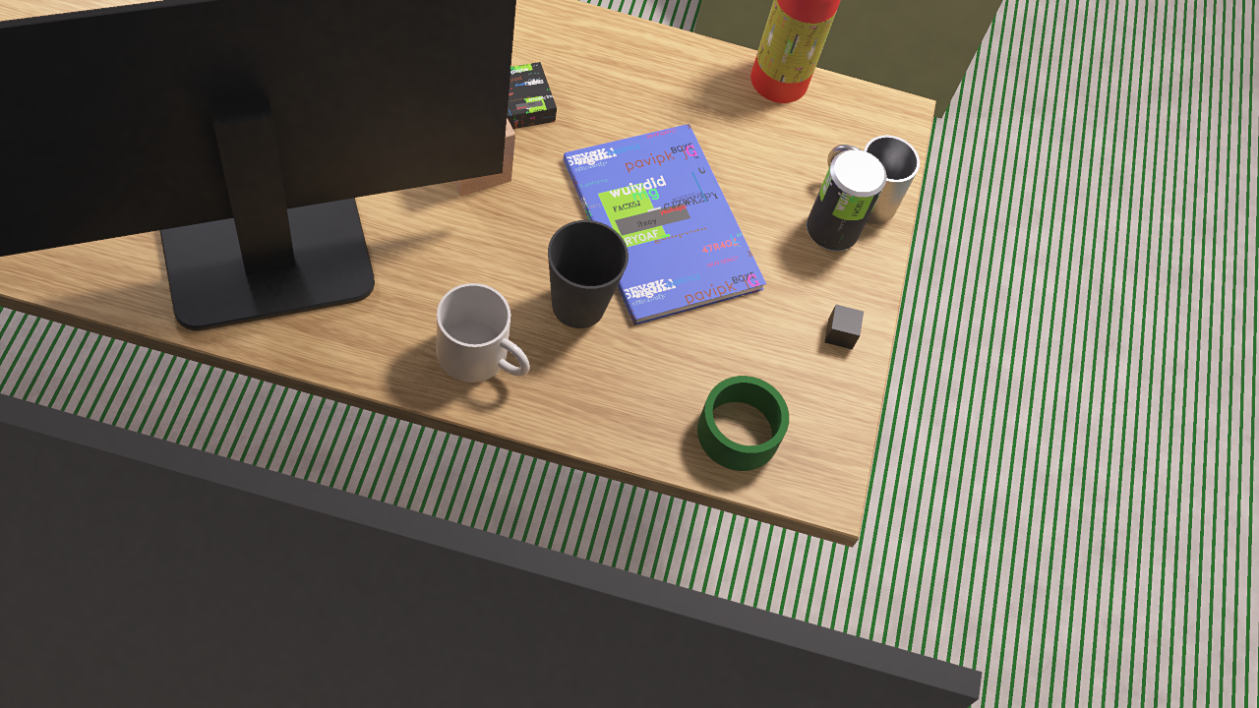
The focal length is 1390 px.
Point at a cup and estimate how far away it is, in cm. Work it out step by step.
Position in the image: (585, 265)
Edges: (588, 220), (588, 326)
Span in the image = 326 − 220 = 106 px
Physical span ≈ 12.0 cm
Distance from the camera = focal length × physical span / span in the image = 1390 × 12.0 / 106 = 157.4 cm
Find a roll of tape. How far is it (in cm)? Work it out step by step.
Position in the image: (751, 396)
Edges: (721, 465), (763, 381)
Span in the image = √((763 − 721)² + (465 − 381)²) = 94 px
Physical span ≈ 10.4 cm
Distance from the camera = focal length × physical span / span in the image = 1390 × 10.4 / 94 = 153.8 cm
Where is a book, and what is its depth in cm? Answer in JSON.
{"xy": [665, 222], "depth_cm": 165.4}
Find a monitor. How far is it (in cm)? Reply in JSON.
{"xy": [245, 135], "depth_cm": 134.2}
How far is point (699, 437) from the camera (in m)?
1.533
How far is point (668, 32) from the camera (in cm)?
181.4
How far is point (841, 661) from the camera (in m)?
0.973
